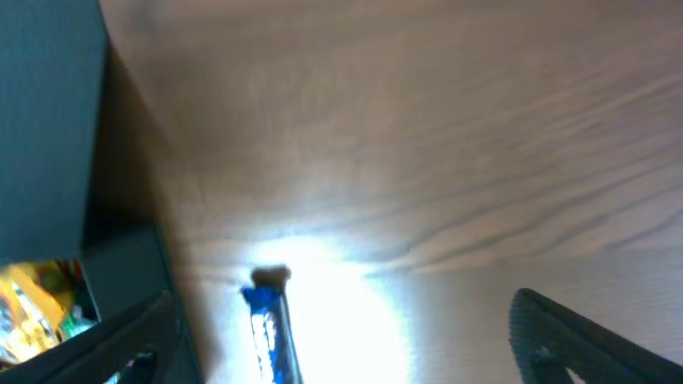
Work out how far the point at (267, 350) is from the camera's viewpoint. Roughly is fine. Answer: Roughly 30 cm.
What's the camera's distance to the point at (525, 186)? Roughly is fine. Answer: Roughly 26 cm.
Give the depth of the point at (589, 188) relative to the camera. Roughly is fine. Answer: Roughly 25 cm.
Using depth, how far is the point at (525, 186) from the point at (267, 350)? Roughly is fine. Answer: Roughly 25 cm.
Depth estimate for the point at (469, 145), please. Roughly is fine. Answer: Roughly 26 cm.
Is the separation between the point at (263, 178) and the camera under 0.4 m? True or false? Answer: True.
